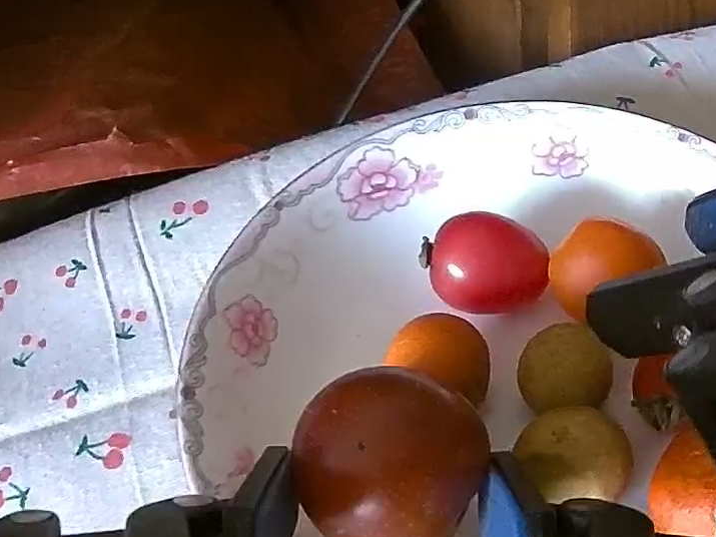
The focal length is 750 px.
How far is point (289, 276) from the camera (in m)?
0.220
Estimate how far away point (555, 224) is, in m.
0.233
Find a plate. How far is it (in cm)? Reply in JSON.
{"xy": [283, 290], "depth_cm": 21.8}
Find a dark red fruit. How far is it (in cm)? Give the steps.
Pixel: (391, 465)
Edge pixels: (299, 417), (469, 508)
Size in pixels = √((469 - 299)² + (508 - 417)²) = 193 px
True size ≈ 3.7 cm
Distance from the camera = focal length × true size / size in pixels = 750 × 3.7 / 193 = 14.4 cm
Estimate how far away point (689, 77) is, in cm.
26.6
